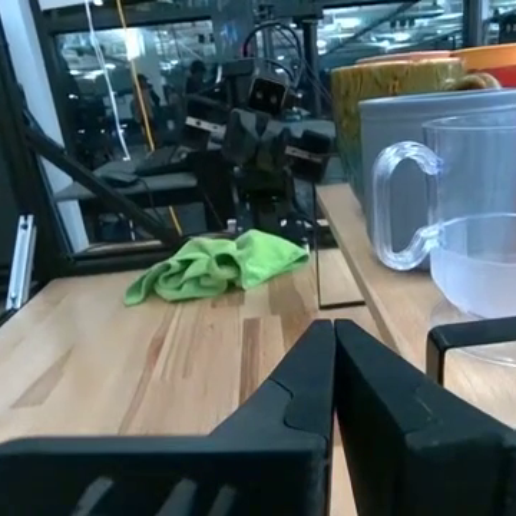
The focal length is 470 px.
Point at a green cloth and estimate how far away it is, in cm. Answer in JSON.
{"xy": [215, 264], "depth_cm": 66.4}
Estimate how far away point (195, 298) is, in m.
0.66
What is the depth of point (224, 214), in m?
1.30
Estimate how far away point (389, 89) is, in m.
0.32
